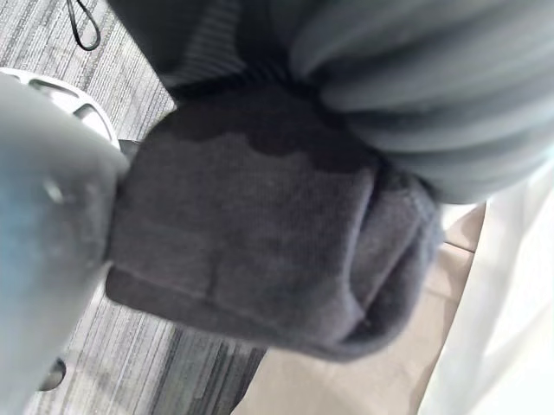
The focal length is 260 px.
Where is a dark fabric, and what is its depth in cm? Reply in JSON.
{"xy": [266, 233], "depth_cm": 6.9}
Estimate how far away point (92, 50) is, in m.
0.683
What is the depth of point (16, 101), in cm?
7.4
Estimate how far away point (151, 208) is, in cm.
7.4
